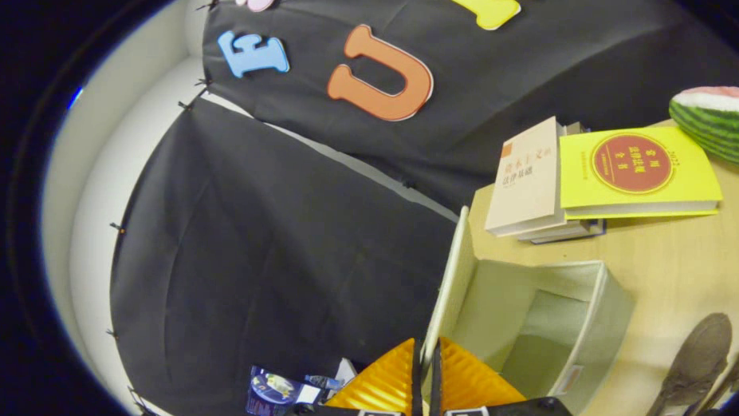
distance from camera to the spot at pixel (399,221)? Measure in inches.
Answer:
41.5 inches
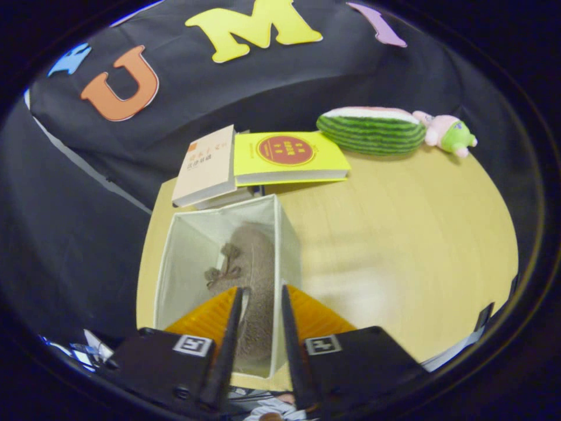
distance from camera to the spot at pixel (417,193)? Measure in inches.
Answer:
14.5 inches
